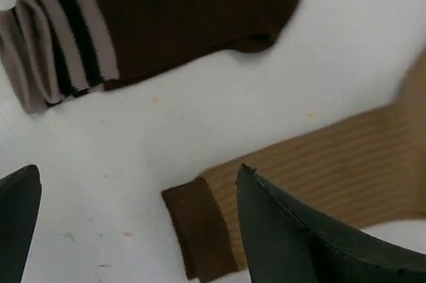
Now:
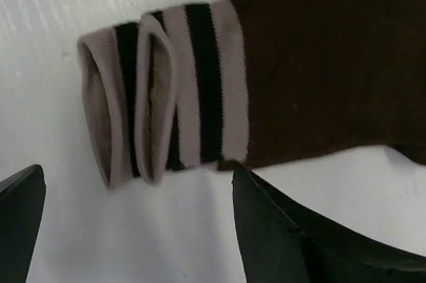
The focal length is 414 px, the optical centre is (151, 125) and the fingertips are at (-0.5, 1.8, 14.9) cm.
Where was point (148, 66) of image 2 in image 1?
[31, 27]
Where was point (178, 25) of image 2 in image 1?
out of view
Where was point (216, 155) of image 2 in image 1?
[98, 78]
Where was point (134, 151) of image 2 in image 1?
[37, 86]
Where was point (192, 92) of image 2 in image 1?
[69, 39]
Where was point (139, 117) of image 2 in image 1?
[32, 59]
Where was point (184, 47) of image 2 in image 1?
[56, 11]
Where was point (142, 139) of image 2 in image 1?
[39, 77]
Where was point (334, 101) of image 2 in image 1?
[169, 23]
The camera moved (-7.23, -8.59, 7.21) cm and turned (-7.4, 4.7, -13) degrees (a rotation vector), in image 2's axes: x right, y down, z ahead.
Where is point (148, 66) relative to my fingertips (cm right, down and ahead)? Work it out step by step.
In image 1: (31, 27)
Lens distortion: small
Corrected for the turn = (31, 27) rotated by (7.4, -4.7, 13) degrees = (21, -65)
Parallax in y = -65 - 66 = -131 px
Pixels from centre = -65 - 125 = -190 px
Depth = (focal length · move down - pixels from centre · move ahead) / parallax = (414 · (-8.59) - (-190) · 7.21) / (-131) = (-3556.26 - (-1369.9)) / (-131) = -2186.36 / (-131) = 16.7 cm
Right of the camera = (x - centre x) · depth / focal length = (148 - 151) · 16.7 / 414 = -0.1 cm
Down from the camera = (y - centre y) · depth / focal length = (66 - 125) · 16.7 / 414 = -2.4 cm
Offset = (right, down, depth) - fingertips = (-0.1, -2.4, 16.7) - (-0.5, 1.8, 14.9) = (0.4, -4.2, 1.8) cm
Between the fingers? no
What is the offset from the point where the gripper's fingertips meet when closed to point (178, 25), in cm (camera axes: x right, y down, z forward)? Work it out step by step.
In image 1: out of view, so can't triangulate
Depth ≈ 16.7 cm
Right of the camera = (x - centre x) · depth / focal length = (178 - 151) · 16.7 / 414 = 1.1 cm
Down from the camera = (y - centre y) · depth / focal length = (25 - 125) · 16.7 / 414 = -4.0 cm
Offset = (right, down, depth) - fingertips = (1.1, -4.0, 16.7) - (-0.5, 1.8, 14.9) = (1.6, -5.8, 1.8) cm
Between the fingers? no
